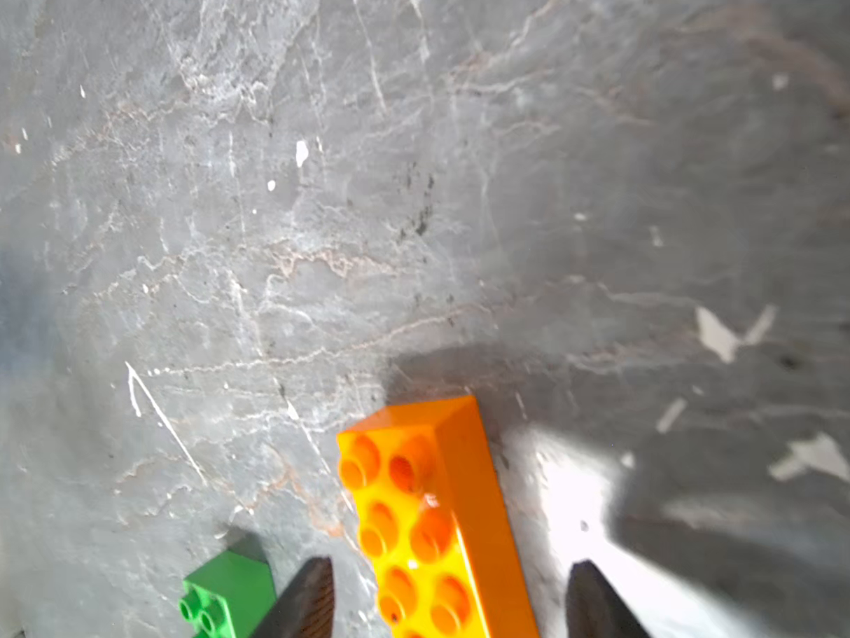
Laterally, the green brick seen at (225, 602) lies away from the gripper tips by 8.5 cm left.
Measured along the approach axis, the fingertips are short of the green brick seen at (225, 602) by 4.6 cm.
To face the orange brick seen at (417, 468) head-on, the hand should translate 0.9 cm left and 1.6 cm up.
Relative to where the jaws point in the wrist view, the green brick seen at (225, 602) is 7.5 cm down.
